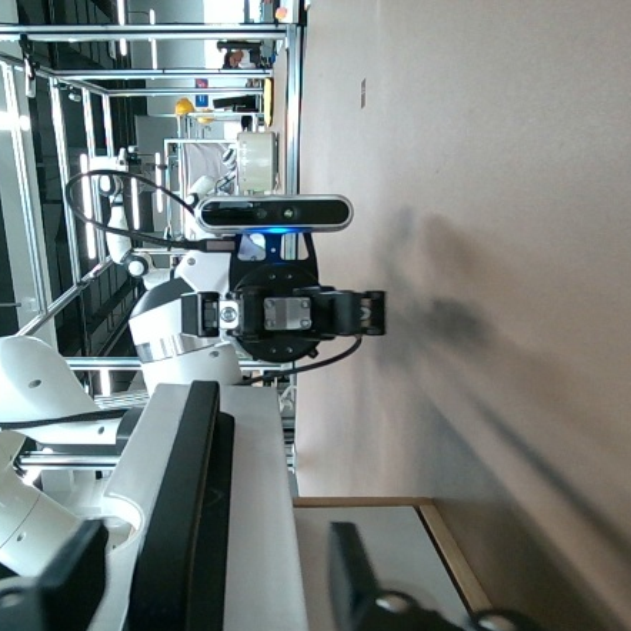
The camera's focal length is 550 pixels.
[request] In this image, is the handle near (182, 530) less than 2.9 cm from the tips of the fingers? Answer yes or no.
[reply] Yes
